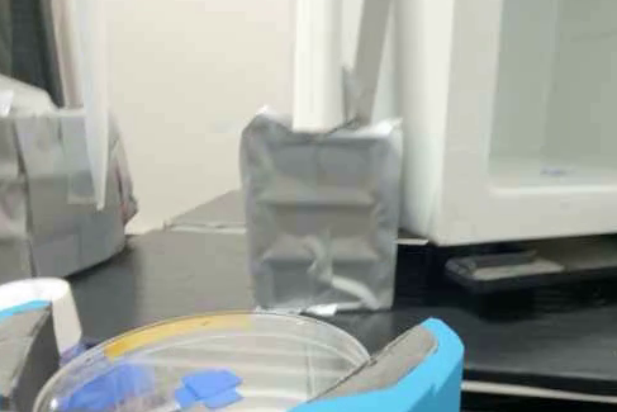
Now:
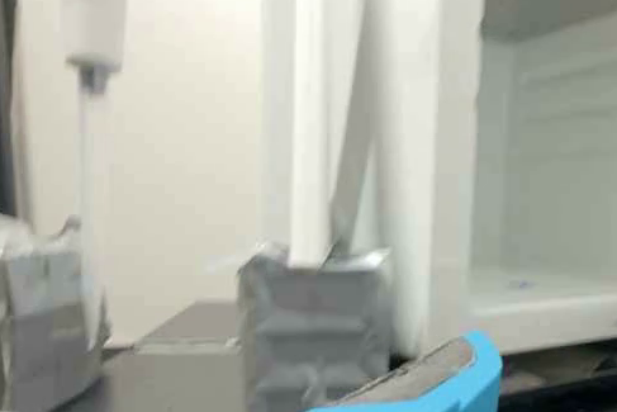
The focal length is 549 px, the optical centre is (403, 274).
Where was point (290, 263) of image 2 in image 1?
[294, 126]
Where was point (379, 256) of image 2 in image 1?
[390, 125]
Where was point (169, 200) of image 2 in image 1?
[208, 91]
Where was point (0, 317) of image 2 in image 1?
[12, 176]
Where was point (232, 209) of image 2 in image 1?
[271, 102]
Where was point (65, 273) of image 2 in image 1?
[79, 140]
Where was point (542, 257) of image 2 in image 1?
[588, 151]
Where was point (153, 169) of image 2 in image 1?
[192, 57]
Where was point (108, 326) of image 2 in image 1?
[135, 200]
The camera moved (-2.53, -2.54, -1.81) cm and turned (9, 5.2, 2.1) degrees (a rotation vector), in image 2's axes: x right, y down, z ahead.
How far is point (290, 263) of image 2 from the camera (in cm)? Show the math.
In image 1: (294, 126)
Lens distortion: small
Corrected for the turn = (294, 126) rotated by (-9, -5.2, -2.1) degrees = (241, 218)
Parallax in x = 241 - 290 = -49 px
Pixels from centre = 241 - 403 = -162 px
Depth = (focal length * move right - pixels from centre * move ahead) / parallax = (549 * (-2.53) - (-162) * (-1.81)) / (-49) = (-1388.97 - 293.22) / (-49) = -1682.19 / (-49) = 34.3 cm
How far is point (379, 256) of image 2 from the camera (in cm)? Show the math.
In image 1: (390, 125)
Lens distortion: small
Corrected for the turn = (390, 125) rotated by (-9, -5.2, -2.1) degrees = (337, 215)
Parallax in x = 337 - 379 = -42 px
Pixels from centre = 337 - 403 = -66 px
Depth = (focal length * move right - pixels from centre * move ahead) / parallax = (549 * (-2.53) - (-66) * (-1.81)) / (-42) = (-1388.97 - 119.46) / (-42) = -1508.43 / (-42) = 35.9 cm
